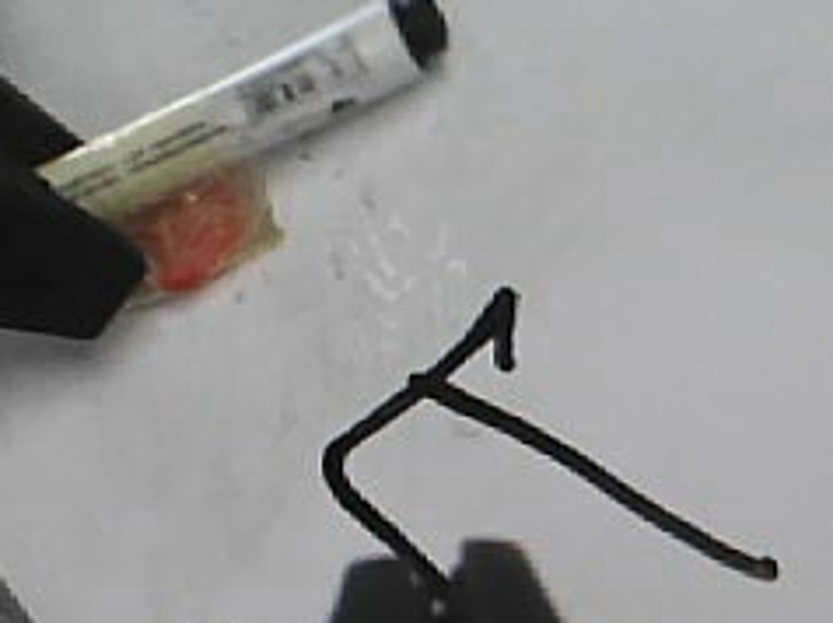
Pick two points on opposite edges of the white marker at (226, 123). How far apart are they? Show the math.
Physical size ≈ 8.2 cm
Edges: (69, 201), (443, 18)
Apparent size = √((443 - 69)² + (201 - 18)²) = 416 px
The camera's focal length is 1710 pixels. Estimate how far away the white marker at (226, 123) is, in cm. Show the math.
Depth = focal length × physical size / apparent size = 1710 × 8.2 / 416 = 33.7 cm
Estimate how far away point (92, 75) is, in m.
0.374
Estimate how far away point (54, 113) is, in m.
0.375
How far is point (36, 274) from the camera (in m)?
0.324
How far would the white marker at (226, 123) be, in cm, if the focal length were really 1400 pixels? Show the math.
Depth = focal length × physical size / apparent size = 1400 × 8.2 / 416 = 27.6 cm
